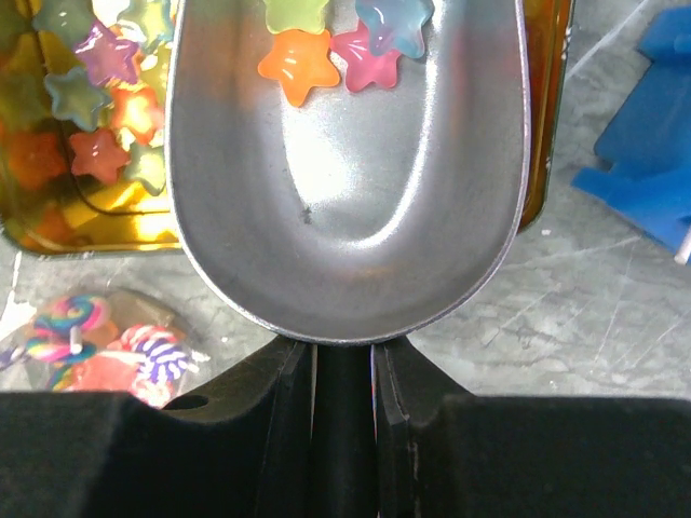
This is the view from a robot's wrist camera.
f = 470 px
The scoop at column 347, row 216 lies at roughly 136 millimetres from the camera.
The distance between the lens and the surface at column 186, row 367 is 215 millimetres.
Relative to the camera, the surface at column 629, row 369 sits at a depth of 244 millimetres.
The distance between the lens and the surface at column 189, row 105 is 110 millimetres.
